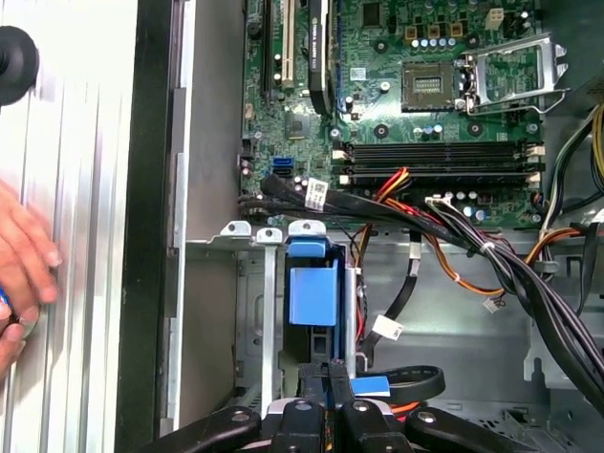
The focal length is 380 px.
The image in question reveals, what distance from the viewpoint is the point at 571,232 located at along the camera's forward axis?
0.860ft

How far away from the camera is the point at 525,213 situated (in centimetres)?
29.7

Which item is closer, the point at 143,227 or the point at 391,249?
the point at 143,227

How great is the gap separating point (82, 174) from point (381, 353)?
329 millimetres

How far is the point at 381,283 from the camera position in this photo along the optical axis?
0.32m

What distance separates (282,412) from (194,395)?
5.40 inches

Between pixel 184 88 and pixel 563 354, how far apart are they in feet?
0.74

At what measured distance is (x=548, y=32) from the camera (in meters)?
0.30

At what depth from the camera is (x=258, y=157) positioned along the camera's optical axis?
12.89 inches

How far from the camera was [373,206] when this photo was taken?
24.0 cm

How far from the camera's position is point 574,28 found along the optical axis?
26.7 cm

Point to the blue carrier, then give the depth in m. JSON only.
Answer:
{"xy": [312, 295], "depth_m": 0.173}

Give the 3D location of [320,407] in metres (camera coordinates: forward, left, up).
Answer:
(0.115, -0.006, -0.055)

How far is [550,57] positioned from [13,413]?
560 mm

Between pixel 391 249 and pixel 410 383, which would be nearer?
pixel 410 383

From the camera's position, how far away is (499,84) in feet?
1.00

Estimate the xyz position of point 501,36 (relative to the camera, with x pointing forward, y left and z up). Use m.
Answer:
(0.309, -0.163, 0.155)
